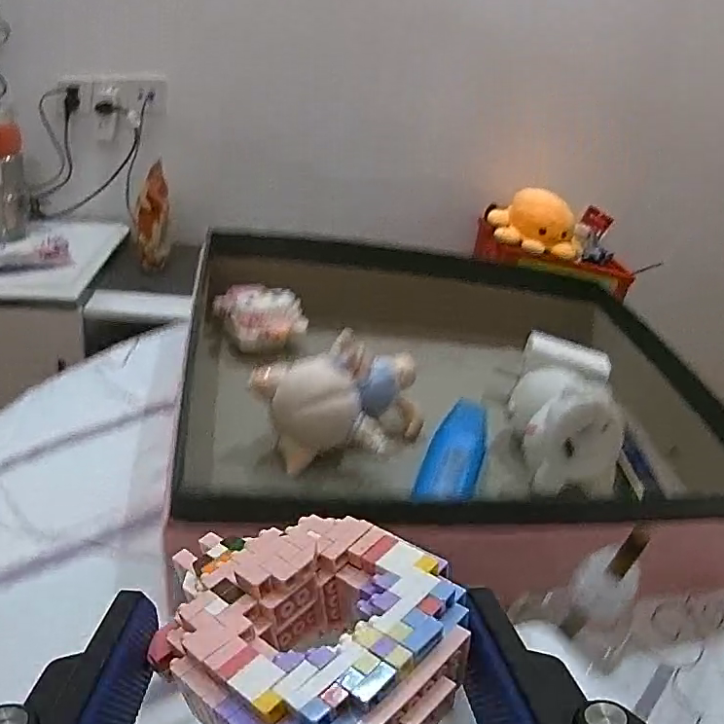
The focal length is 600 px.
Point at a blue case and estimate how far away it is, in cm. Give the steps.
Location: (451, 453)
Opposite edges: (427, 445), (484, 462)
Apparent span = sqrt((484 - 427)^2 + (462 - 445)^2) = 59 px
True span ≈ 2.8 cm
Distance from the camera = focal length * true span / apparent span = 600 * 2.8 / 59 = 28.5 cm
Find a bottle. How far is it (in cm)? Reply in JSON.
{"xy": [606, 595], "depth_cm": 17.4}
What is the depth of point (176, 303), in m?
1.062
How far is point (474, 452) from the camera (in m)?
0.266
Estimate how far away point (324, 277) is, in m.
0.368
